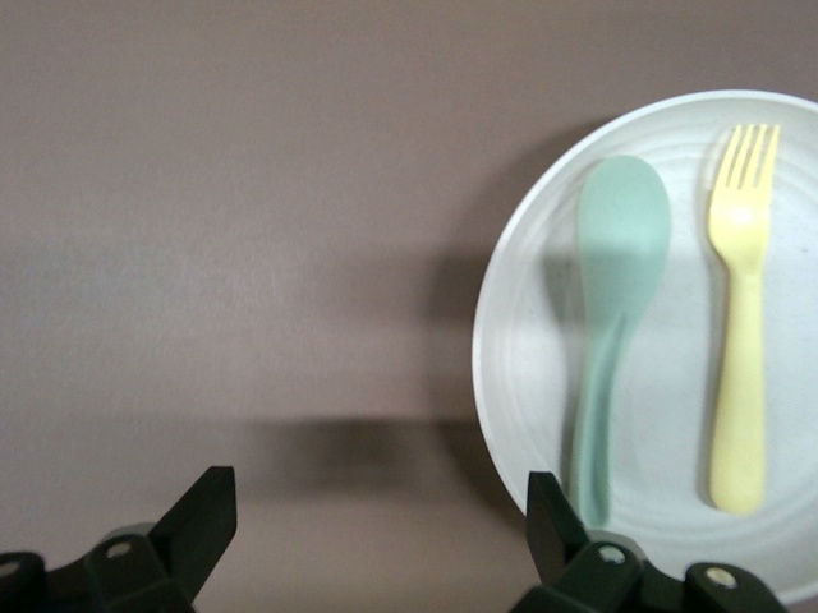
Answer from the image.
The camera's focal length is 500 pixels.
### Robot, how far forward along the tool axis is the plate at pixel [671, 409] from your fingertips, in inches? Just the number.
2.0

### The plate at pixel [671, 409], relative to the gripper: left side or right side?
right

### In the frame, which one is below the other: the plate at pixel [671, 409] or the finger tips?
the finger tips

